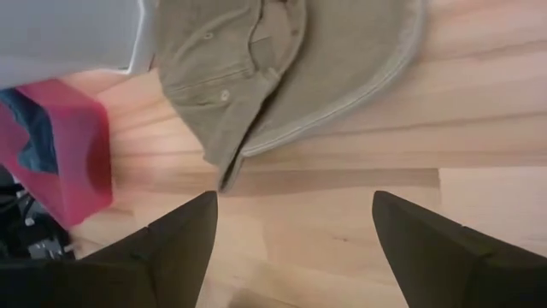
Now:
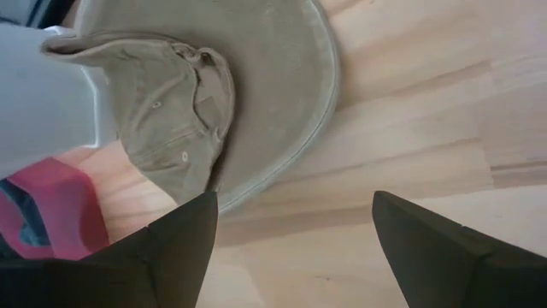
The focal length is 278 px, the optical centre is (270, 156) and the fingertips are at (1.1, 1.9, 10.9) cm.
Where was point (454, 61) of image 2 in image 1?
out of view
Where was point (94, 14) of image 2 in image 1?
out of view
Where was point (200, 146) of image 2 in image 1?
[245, 87]
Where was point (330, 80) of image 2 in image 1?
[414, 29]
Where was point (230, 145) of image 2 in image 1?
[284, 86]
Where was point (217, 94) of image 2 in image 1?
[279, 34]
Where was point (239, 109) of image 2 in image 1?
[304, 51]
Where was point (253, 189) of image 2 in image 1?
[297, 132]
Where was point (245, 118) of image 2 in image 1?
[306, 62]
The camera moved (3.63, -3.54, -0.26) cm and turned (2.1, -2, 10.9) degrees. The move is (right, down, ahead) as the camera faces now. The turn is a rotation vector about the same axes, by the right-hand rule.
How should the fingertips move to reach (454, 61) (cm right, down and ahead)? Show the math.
Match in image 1: out of view, so can't triangulate
Depth: about 13.1 cm
Right of the camera = (x - centre x) * depth / focal length = (454 - 270) * 13.1 / 278 = 8.7 cm
Down from the camera = (y - centre y) * depth / focal length = (61 - 156) * 13.1 / 278 = -4.5 cm
Offset = (right, down, depth) - fingertips = (8.7, -4.5, 13.1) - (1.1, 1.9, 10.9) = (7.6, -6.4, 2.2) cm
Is that point where the fingertips would close? no
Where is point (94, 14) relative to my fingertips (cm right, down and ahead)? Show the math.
Match in image 1: out of view, so can't triangulate
Depth: about 17.6 cm
Right of the camera: about -11.3 cm
Down from the camera: about -9.1 cm
Offset = (right, down, depth) - fingertips = (-11.3, -9.1, 17.6) - (1.1, 1.9, 10.9) = (-12.4, -11.0, 6.7) cm
Is that point where the fingertips would close? no
